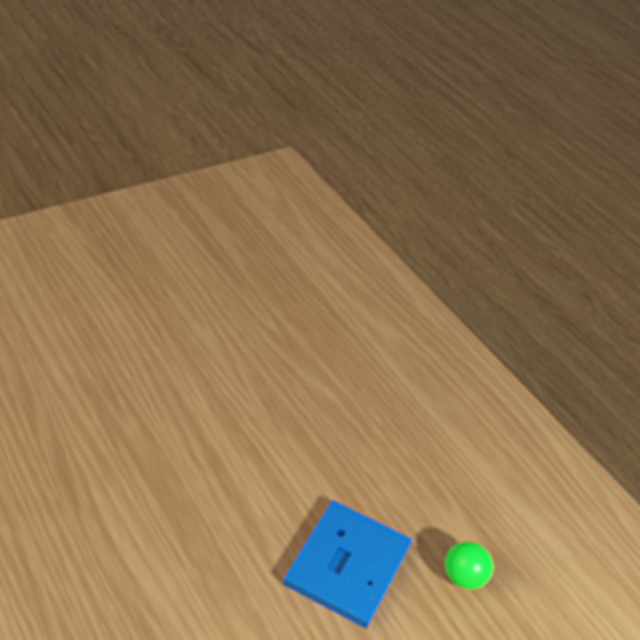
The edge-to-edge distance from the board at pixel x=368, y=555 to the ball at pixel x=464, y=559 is 3.5 cm.
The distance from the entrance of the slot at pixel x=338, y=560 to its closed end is 0.6 cm.
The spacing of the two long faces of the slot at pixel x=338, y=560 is 1.4 cm.
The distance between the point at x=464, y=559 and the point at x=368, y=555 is 8.7 cm.
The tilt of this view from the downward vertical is 47 degrees.
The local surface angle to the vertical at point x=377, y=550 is 90 degrees.
